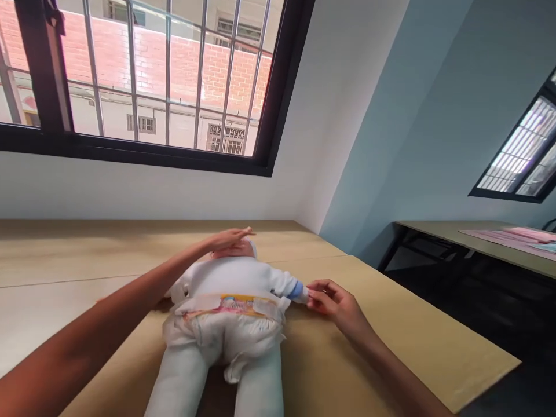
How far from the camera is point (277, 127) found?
784 mm

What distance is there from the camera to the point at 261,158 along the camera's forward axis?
2.664ft

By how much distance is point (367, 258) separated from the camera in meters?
1.392

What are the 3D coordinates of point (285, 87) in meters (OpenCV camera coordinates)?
(0.026, -0.616, 0.718)

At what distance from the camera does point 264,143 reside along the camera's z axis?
797 millimetres

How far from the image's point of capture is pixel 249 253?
45.2 cm

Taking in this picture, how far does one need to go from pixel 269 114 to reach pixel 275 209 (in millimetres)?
535

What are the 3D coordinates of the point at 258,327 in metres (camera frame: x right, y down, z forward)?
(-0.027, 0.208, 0.251)

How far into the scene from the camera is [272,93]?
28.25 inches

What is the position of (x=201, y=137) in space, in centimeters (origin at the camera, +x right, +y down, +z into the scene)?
(-213.7, -262.9, 508.5)

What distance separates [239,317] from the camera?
252 mm

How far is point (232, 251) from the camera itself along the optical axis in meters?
0.422

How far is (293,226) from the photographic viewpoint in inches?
36.63
